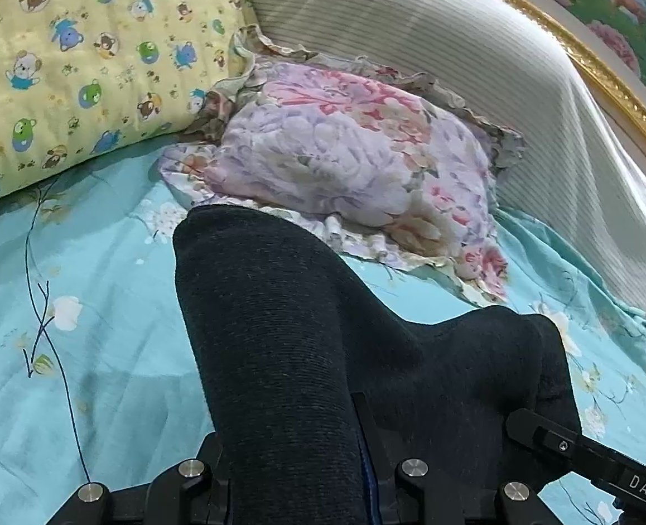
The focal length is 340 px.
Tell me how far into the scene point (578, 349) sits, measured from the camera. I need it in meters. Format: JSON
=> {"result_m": 0.448}
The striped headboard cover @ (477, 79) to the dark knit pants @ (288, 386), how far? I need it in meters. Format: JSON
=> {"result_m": 0.525}
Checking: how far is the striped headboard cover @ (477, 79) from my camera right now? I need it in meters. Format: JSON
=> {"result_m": 0.431}
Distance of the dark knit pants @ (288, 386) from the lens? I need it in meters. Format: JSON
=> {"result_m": 0.089}
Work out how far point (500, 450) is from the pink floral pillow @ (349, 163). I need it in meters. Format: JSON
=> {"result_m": 0.328}
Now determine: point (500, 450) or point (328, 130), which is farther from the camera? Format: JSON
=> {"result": "point (328, 130)"}
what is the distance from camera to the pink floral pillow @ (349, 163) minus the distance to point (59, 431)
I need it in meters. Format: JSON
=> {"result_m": 0.244}
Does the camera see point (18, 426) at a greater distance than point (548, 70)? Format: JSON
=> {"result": false}
